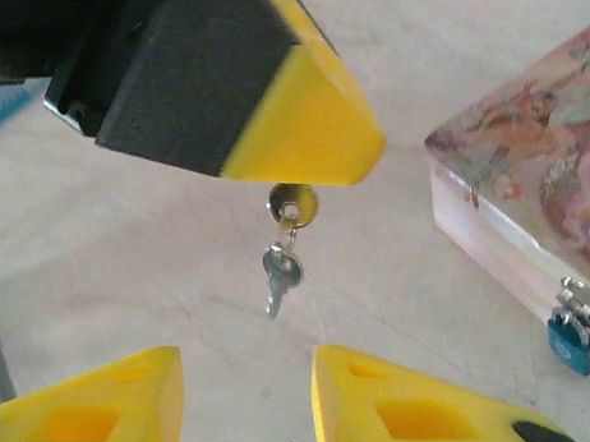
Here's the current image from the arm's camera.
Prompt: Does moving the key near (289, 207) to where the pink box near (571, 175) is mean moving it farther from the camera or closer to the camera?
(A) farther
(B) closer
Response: A

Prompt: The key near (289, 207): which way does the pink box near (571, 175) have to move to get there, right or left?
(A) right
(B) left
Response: B

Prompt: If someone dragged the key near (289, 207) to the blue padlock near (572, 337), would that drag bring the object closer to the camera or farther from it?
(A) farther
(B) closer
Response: A

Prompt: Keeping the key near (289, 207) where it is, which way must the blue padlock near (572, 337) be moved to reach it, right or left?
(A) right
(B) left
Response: B

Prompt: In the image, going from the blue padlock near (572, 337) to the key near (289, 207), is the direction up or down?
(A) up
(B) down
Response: A

